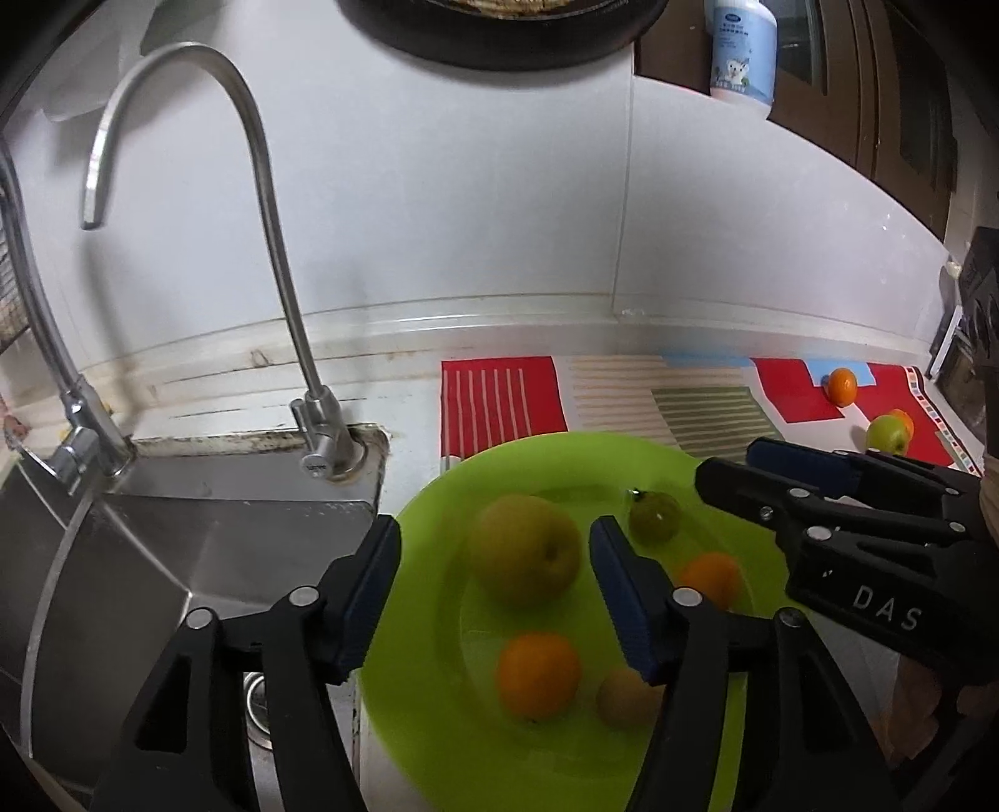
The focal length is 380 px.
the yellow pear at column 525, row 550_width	5.0 cm
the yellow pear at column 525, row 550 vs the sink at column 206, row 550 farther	The sink
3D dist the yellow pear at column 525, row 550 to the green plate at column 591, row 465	8.5 cm
